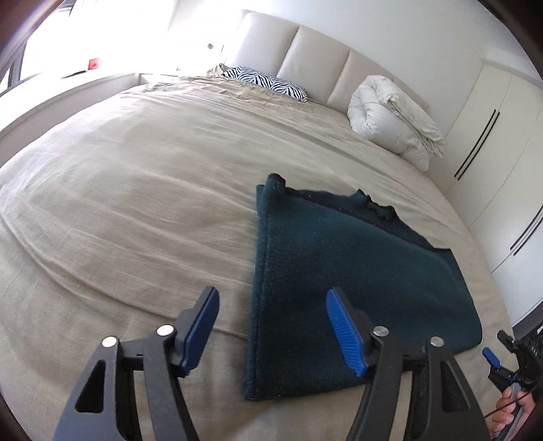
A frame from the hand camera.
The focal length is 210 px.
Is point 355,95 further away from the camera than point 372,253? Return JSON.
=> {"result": true}
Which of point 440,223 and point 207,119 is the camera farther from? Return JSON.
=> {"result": "point 440,223"}
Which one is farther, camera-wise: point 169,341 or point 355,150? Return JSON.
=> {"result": "point 355,150"}
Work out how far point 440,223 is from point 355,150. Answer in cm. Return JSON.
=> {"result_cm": 42.2}
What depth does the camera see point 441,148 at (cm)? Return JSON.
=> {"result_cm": 97.3}
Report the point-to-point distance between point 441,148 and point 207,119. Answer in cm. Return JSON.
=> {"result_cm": 145.9}
